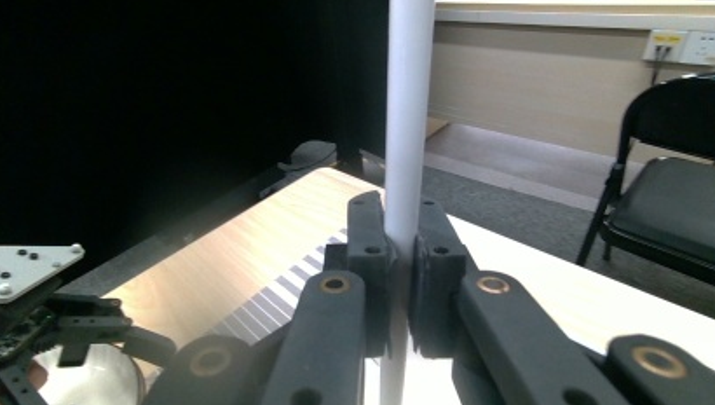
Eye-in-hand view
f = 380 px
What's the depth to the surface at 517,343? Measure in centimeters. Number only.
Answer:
5.6
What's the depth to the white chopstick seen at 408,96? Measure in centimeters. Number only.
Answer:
7.2
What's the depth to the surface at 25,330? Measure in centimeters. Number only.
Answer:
25.7
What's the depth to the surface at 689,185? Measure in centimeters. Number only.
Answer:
88.0
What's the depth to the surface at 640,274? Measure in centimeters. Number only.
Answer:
121.3
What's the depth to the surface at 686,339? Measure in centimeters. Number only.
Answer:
34.8
